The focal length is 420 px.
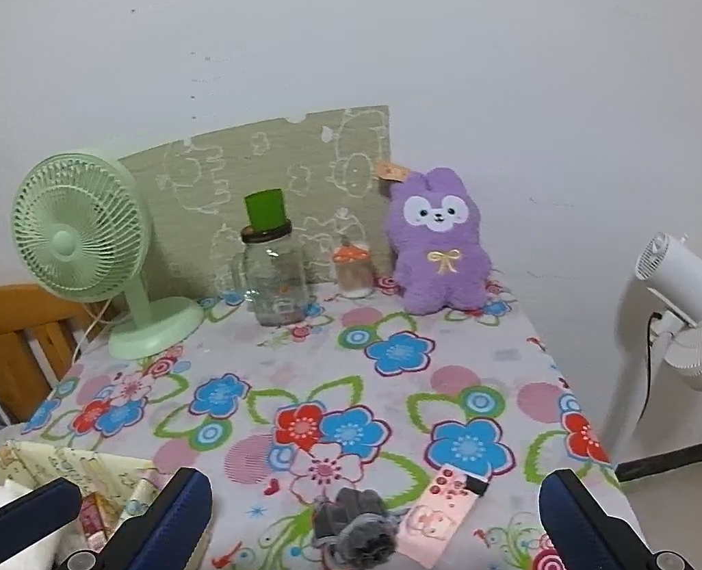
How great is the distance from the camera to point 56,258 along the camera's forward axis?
1.483ft

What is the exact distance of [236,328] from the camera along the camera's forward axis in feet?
2.00

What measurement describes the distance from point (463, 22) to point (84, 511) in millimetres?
738

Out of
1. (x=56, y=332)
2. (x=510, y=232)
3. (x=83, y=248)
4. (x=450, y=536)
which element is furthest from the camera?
(x=56, y=332)

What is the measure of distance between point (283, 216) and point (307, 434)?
29.1 centimetres

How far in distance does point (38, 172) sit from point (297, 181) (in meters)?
0.39

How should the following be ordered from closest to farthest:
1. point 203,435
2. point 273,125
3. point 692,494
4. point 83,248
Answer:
point 203,435 < point 83,248 < point 273,125 < point 692,494

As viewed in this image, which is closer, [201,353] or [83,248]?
[83,248]

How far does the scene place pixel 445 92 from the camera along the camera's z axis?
0.59 meters

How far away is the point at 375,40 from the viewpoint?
1.842 feet

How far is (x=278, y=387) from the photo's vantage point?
462 mm

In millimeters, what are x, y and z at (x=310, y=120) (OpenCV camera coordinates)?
(-64, -256, 618)

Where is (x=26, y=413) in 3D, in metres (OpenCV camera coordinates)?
(-0.862, 0.289, 0.826)

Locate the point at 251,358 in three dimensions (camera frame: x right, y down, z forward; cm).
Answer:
(-12.9, 9.3, 52.8)

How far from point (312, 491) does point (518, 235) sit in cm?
54.6

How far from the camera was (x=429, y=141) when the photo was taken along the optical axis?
2.053 feet

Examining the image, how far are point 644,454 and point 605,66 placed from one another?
3.373 feet

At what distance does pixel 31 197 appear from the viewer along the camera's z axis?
42.5 centimetres

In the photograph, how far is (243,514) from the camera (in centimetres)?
30.5

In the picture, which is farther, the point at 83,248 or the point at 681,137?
the point at 681,137

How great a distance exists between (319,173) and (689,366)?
0.68m

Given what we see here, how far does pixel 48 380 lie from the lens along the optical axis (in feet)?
2.69

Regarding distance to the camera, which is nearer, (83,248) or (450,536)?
(450,536)
